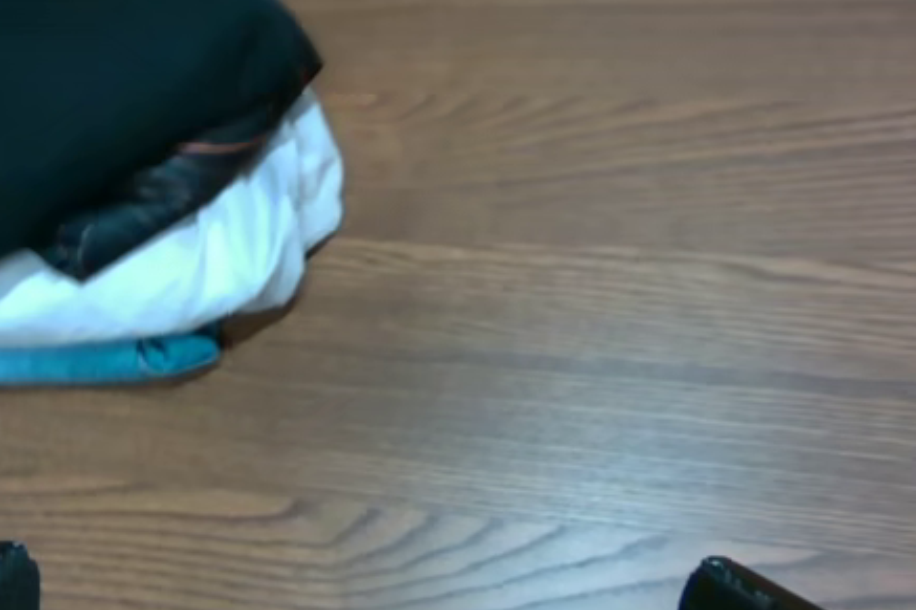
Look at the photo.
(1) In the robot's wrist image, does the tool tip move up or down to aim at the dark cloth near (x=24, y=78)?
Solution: up
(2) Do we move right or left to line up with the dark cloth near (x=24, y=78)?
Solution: left
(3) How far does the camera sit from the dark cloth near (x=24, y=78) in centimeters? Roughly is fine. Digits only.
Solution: 32
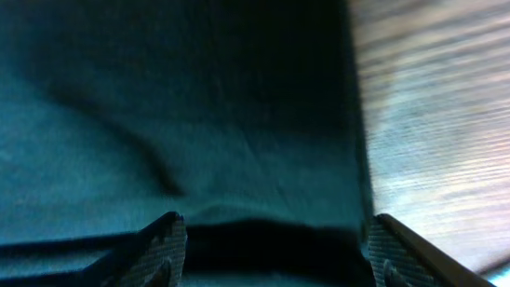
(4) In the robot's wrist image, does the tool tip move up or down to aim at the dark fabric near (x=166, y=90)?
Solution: up
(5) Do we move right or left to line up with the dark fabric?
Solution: left
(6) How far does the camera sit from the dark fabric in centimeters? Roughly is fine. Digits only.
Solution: 8
